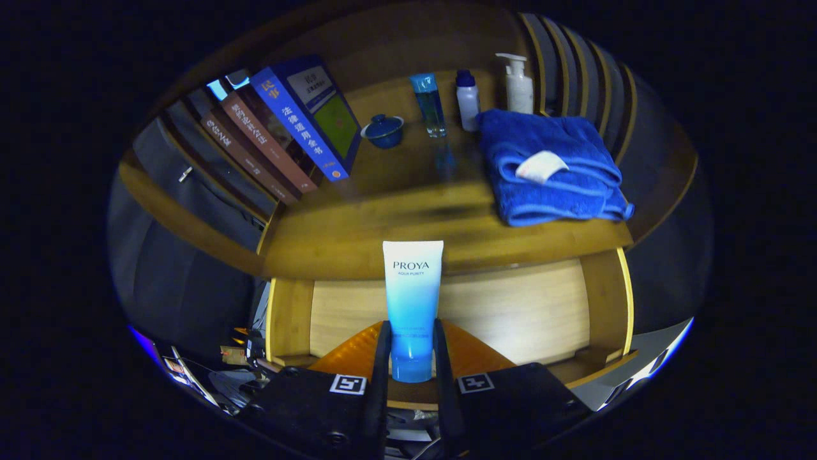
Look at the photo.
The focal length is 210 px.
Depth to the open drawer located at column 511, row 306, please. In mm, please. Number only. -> 254
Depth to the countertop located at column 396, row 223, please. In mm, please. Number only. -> 252
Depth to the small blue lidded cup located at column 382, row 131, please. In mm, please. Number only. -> 287
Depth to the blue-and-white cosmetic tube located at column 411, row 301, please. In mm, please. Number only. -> 143
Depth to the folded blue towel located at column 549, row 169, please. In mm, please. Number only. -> 148
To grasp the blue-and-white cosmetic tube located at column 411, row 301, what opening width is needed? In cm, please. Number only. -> 4
